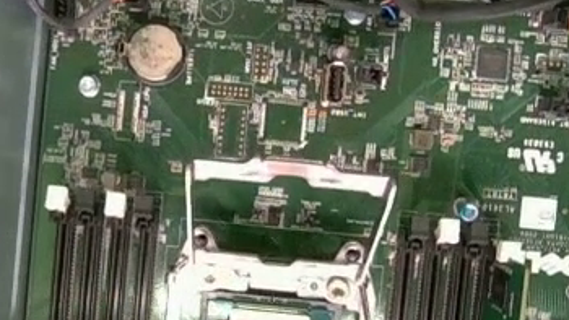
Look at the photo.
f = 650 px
A string stretched from the green circuit board @ (465, 138) to the coin battery @ (156, 49) would measure 11.7 cm.
Side to side, the width of the coin battery is about 2.2 cm.
The green circuit board sits 23.5 cm from the camera.
